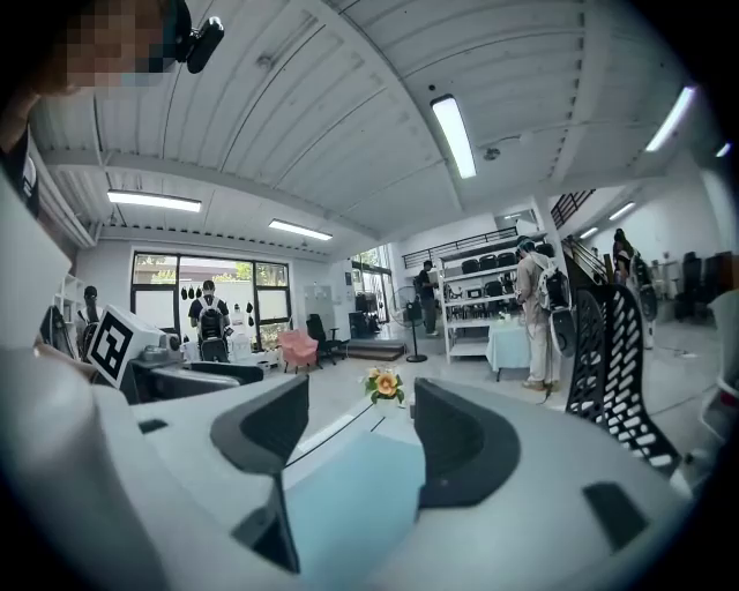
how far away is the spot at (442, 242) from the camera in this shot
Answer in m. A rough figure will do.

6.4

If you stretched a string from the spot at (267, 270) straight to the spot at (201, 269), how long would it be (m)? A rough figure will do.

1.5

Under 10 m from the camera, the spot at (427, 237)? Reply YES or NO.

YES.

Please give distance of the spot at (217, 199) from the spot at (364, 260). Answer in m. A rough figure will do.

4.4

